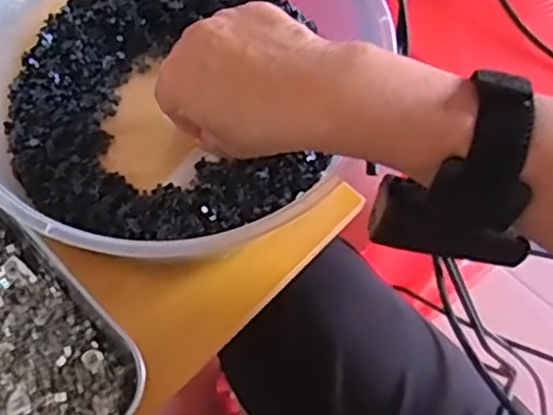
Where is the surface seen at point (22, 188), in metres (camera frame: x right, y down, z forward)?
(-0.149, -0.011, 0.376)

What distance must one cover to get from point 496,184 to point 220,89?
127 mm

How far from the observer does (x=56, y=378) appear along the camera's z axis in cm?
33.9

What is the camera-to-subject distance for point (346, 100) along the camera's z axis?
29.7 cm

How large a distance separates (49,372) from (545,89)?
38.8cm

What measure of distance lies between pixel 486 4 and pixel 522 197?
0.284m

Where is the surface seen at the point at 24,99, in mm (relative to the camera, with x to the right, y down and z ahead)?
(-157, -67, 398)

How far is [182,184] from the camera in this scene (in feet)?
1.312

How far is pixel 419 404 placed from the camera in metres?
0.446

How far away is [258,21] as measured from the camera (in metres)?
0.337

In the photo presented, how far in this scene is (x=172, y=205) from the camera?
379mm

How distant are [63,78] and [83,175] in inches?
2.76

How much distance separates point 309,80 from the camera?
30.4 cm

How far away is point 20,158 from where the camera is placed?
0.381 meters

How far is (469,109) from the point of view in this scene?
0.289m

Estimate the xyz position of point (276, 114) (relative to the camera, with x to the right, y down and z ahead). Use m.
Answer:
(-0.002, -0.043, 0.309)
